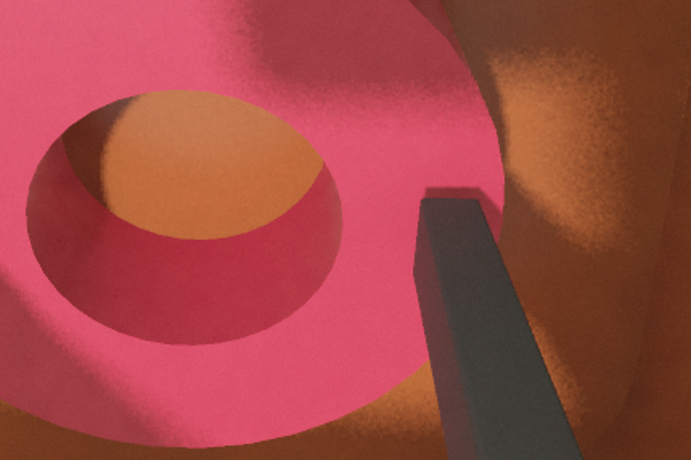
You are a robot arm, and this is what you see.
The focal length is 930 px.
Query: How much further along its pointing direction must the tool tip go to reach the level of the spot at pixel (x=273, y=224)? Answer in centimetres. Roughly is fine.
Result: 2 centimetres.
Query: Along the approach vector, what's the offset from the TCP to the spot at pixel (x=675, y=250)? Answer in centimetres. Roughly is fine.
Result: About 2 centimetres along the axis.
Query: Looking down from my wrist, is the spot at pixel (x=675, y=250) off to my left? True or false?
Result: False
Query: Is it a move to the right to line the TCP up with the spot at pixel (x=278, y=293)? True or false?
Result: True
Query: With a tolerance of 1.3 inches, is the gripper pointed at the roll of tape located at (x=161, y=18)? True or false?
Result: True
